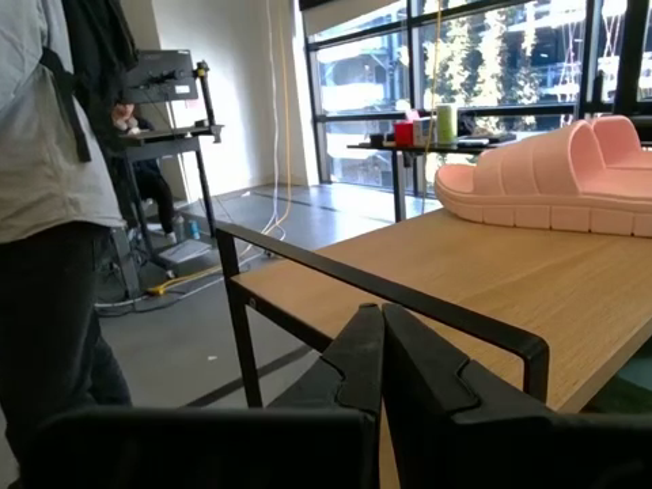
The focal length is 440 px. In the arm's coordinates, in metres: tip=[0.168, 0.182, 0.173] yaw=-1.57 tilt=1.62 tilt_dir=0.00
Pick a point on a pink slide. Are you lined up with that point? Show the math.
Pink slide: pixel (609, 173)
Where the gripper would land if lowered vertically: (388, 471)
Error right in the picture ≈ 0.186 m
Error up in the picture ≈ 0.227 m
Picture right, in the arm's axes = (cos(yaw), sin(yaw)) = (cos(-1.57), sin(-1.57)) = (0.001, -1.000)
Picture up, in the arm's axes = (-sin(yaw), cos(yaw)) = (1.000, 0.001)
Move = error right × picture right + error up × picture up = 0.186 × (0.001, -1.000) + 0.227 × (1.000, 0.001) = (0.227, -0.186) m
New position = tip + move = (0.168, 0.182) + (0.227, -0.186) = (0.395, -0.004) m
Distance to move = √(0.227² + (-0.186)²) = 0.293 m
Lined up (within 0.02 m)? 0.293 ≥ 0.02, so no
